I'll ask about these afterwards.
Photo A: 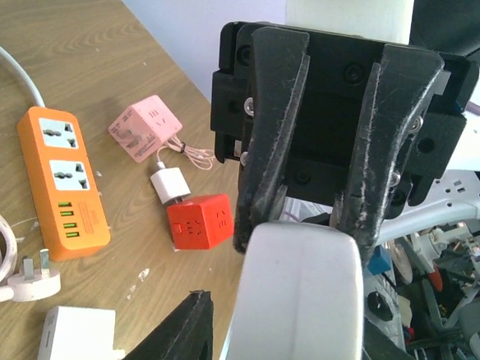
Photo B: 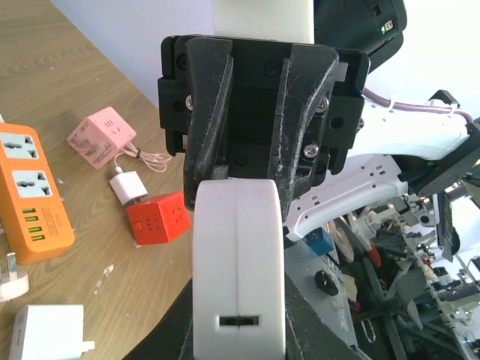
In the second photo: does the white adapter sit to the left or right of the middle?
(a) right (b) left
b
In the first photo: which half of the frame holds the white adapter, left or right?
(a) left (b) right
a
